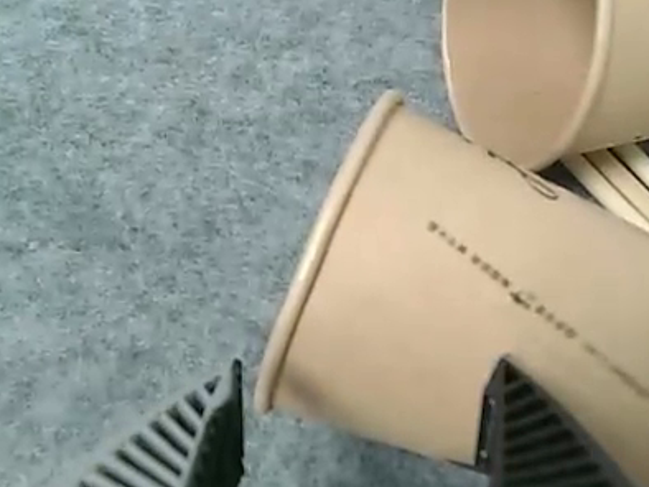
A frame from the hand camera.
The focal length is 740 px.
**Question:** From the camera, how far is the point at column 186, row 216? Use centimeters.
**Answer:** approx. 20.4 cm

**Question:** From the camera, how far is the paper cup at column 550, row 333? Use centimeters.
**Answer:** approx. 12.7 cm

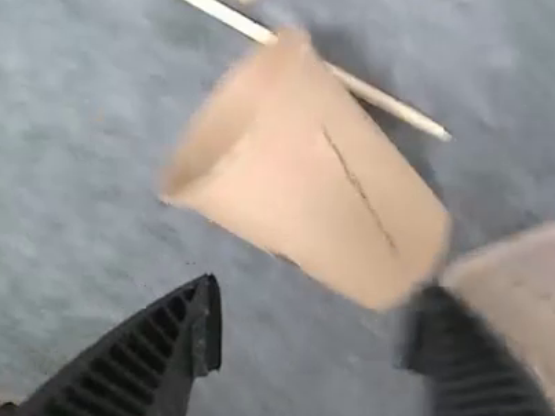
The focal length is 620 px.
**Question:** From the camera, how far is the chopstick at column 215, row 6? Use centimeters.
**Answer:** approx. 23.7 cm

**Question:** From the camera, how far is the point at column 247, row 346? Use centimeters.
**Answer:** approx. 26.9 cm

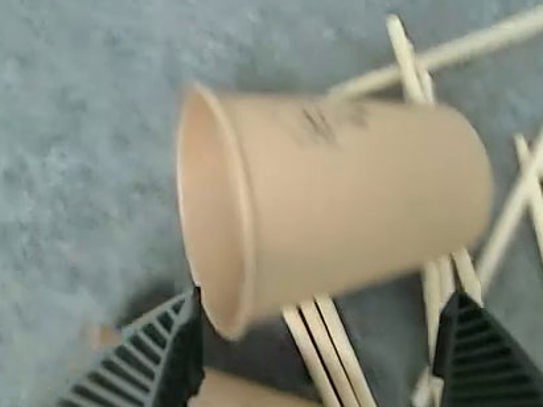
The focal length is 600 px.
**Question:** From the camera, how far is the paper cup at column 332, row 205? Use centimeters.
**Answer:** approx. 15.4 cm

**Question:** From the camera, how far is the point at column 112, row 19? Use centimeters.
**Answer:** approx. 22.0 cm

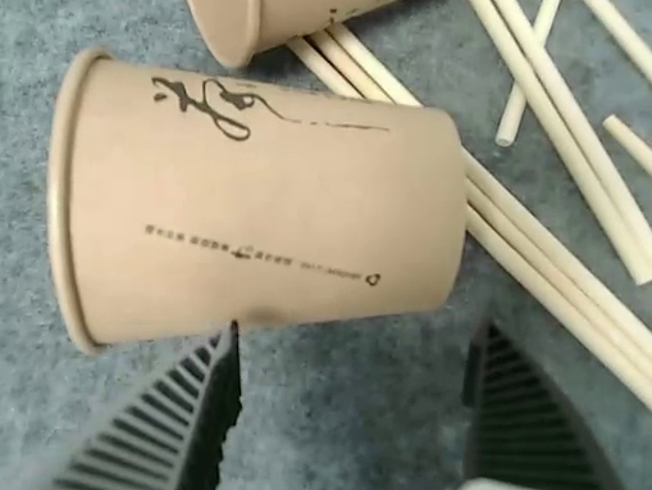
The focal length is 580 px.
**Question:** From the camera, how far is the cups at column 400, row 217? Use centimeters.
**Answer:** approx. 12.9 cm

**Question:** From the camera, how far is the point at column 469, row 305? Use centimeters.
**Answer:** approx. 17.5 cm

